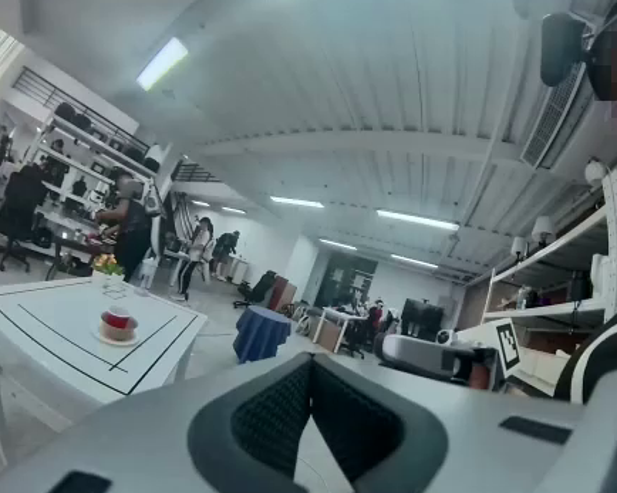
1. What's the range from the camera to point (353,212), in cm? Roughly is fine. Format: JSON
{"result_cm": 461}
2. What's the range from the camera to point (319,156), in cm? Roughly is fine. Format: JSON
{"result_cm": 312}
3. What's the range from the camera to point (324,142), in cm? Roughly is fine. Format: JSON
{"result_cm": 254}
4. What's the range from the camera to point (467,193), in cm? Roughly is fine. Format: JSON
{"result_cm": 255}
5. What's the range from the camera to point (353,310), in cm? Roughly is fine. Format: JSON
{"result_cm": 504}
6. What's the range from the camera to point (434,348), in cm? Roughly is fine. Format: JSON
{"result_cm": 17}
